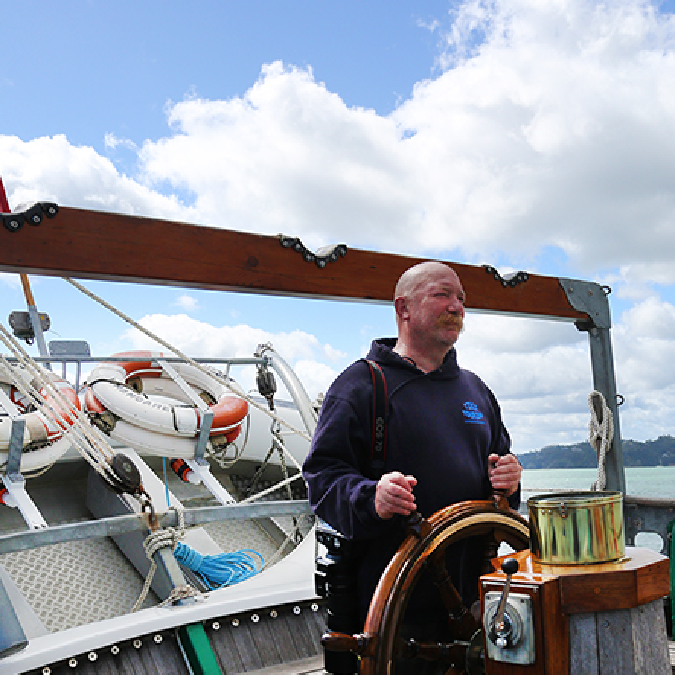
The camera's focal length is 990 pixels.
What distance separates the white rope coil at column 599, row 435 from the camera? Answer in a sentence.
Along the camera's viewing axis, the white rope coil at column 599, row 435 is 12.2 feet out.

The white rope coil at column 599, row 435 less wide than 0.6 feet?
Yes

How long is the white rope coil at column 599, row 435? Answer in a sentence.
The longest measurement of the white rope coil at column 599, row 435 is around 1.2 feet.

